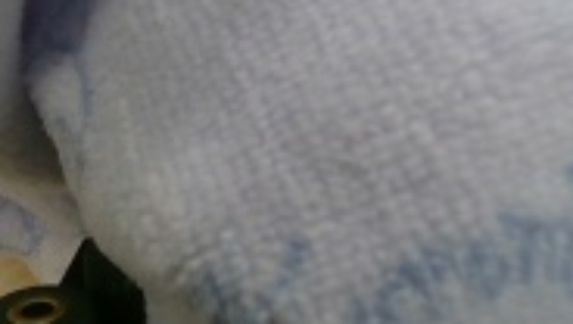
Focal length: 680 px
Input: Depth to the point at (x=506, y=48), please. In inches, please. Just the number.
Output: 2.2
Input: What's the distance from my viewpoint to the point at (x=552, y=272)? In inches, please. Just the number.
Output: 2.2
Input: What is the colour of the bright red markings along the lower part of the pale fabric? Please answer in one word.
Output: Blue
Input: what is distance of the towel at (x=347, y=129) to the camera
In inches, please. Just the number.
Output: 2.2
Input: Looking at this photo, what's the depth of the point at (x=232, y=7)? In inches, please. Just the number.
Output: 2.3
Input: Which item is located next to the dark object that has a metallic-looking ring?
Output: A large piece of pale fabric is next to the dark object.
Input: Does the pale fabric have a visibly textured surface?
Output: Yes, the pale fabric has a visibly textured surface.
